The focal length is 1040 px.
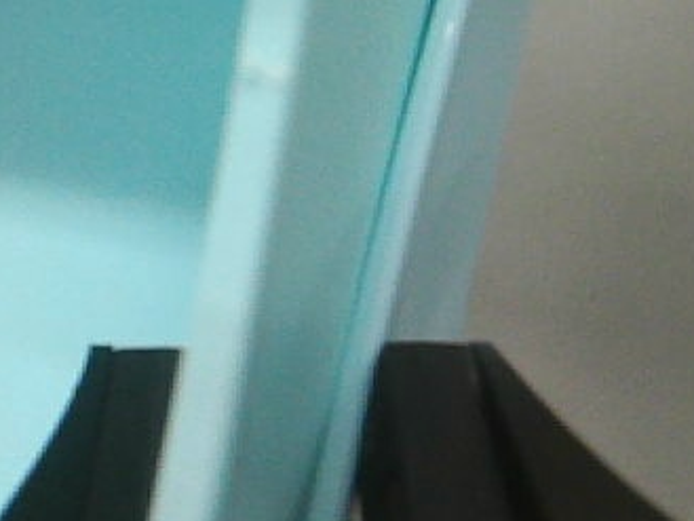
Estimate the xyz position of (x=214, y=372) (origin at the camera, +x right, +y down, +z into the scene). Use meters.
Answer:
(-0.009, 0.008, 0.074)

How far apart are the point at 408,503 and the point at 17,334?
141 mm

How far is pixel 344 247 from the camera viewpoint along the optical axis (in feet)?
0.338

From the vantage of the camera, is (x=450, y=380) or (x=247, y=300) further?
(x=450, y=380)

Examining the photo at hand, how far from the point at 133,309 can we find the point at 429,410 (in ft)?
0.422

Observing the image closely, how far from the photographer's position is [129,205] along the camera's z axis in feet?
0.703

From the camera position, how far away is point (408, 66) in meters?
0.118

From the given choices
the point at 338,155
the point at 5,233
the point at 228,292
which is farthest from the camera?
the point at 5,233

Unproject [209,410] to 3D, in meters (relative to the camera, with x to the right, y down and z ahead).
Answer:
(-0.010, 0.010, 0.074)

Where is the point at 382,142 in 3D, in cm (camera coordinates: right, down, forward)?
(0.4, -1.3, 11.4)

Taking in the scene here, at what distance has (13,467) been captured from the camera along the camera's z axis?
212 mm

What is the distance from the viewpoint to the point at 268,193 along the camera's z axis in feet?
0.248

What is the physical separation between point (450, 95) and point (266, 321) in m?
0.058

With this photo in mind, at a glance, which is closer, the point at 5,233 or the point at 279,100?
the point at 279,100

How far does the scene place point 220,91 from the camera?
0.212m

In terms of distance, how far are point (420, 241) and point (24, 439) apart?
4.57 inches

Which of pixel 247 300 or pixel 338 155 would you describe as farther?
pixel 338 155

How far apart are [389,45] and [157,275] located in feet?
0.400

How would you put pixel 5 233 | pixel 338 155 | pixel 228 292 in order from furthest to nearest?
pixel 5 233 > pixel 338 155 > pixel 228 292

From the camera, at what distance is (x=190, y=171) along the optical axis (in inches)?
8.48

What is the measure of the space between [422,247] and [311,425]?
0.132ft

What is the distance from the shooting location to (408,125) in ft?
0.393

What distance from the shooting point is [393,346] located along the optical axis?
0.108m
